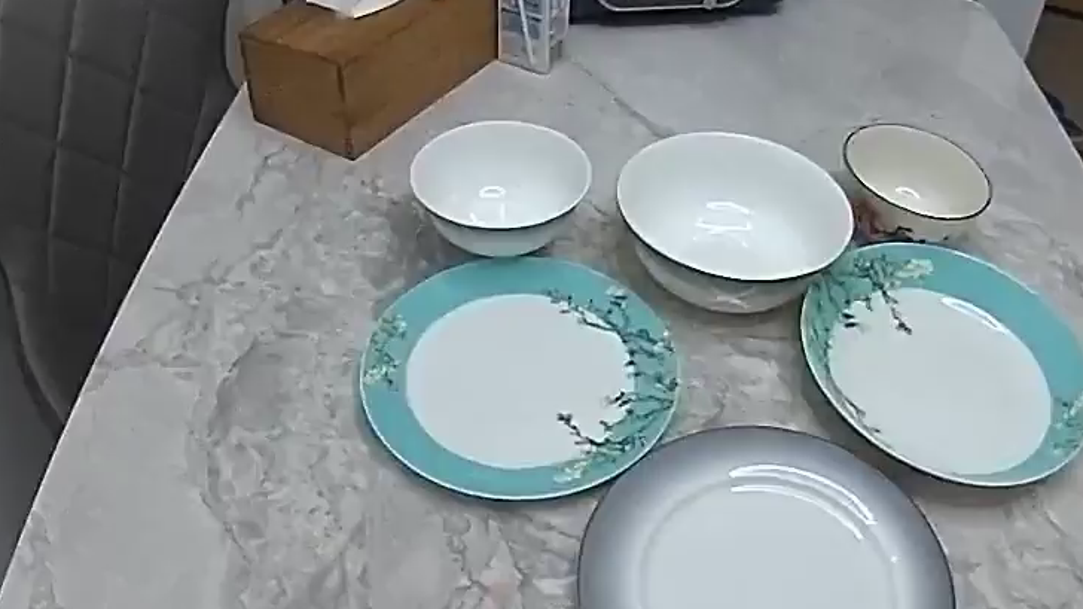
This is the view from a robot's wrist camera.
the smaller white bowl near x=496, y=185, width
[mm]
I'd estimate 127 millimeters.
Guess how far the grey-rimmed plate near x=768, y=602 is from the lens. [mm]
Somewhere near 485 millimeters.
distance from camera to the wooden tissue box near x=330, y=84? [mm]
The depth is 689 millimeters.
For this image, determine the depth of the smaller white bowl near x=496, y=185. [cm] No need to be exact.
Its depth is about 69 centimeters.
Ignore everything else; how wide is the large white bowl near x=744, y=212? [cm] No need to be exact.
About 16 centimeters.
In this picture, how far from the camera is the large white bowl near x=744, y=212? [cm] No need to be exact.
It's roughly 69 centimeters from the lens.
